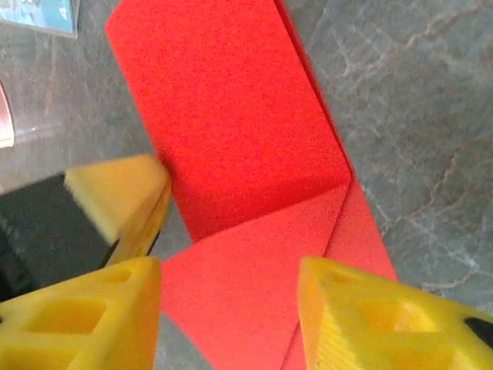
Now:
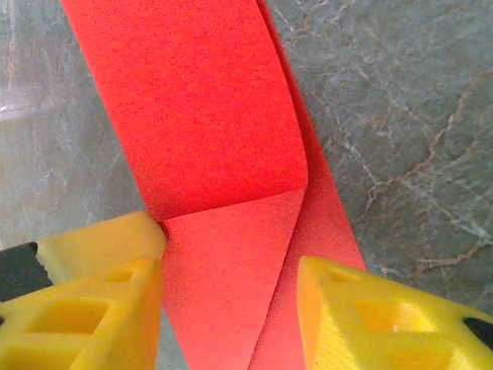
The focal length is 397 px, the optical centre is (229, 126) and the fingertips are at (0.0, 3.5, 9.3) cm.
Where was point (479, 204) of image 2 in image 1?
[469, 240]
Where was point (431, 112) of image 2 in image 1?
[431, 166]
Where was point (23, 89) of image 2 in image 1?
[61, 116]
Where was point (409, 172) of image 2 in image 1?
[414, 213]
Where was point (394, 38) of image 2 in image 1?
[401, 107]
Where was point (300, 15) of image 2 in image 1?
[324, 81]
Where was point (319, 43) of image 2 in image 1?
[340, 105]
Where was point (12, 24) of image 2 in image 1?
[53, 58]
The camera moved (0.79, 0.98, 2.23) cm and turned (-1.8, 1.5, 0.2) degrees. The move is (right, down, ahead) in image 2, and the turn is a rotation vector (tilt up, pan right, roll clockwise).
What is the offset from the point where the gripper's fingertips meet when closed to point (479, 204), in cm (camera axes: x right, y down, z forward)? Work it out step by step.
In image 1: (469, 240)
Lens distortion: small
Corrected for the turn = (469, 240) rotated by (1.8, -1.5, -0.2) degrees = (453, 224)
Disparity in x = 453 - 479 = -26 px
Pixels from centre = 453 - 229 = 224 px
Depth = (focal length * move right - pixels from centre * move ahead) / disparity = (397 * 0.79 - 224 * 2.23) / (-26) = (313.63 - 499.52) / (-26) = -185.89 / (-26) = 7.1 cm
Right of the camera = (x - centre x) * depth / focal length = (479 - 229) * 7.1 / 397 = 4.5 cm
Down from the camera = (y - centre y) * depth / focal length = (204 - 126) * 7.1 / 397 = 1.4 cm
From the fingertips = (right, down, depth) - fingertips = (4.5, 1.4, 7.1) - (0.0, 3.5, 9.3) = (4.5, -2.1, -2.2) cm
Is that point where the fingertips would close? no
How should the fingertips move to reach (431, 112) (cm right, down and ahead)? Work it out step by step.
In image 1: (431, 166)
Lens distortion: small
Corrected for the turn = (431, 166) rotated by (1.8, -1.5, -0.2) degrees = (418, 152)
Disparity in y = 152 - 112 = 40 px
Pixels from centre = 152 - 126 = 26 px
Depth = (focal length * move down - pixels from centre * move ahead) / disparity = (397 * 0.98 - 26 * 2.23) / 40 = (389.06 - 57.98) / 40 = 331.08 / 40 = 8.3 cm
Right of the camera = (x - centre x) * depth / focal length = (431 - 229) * 8.3 / 397 = 4.2 cm
Down from the camera = (y - centre y) * depth / focal length = (112 - 126) * 8.3 / 397 = -0.3 cm
From the fingertips = (right, down, depth) - fingertips = (4.2, -0.3, 8.3) - (0.0, 3.5, 9.3) = (4.2, -3.8, -1.0) cm
Is that point where the fingertips would close? no
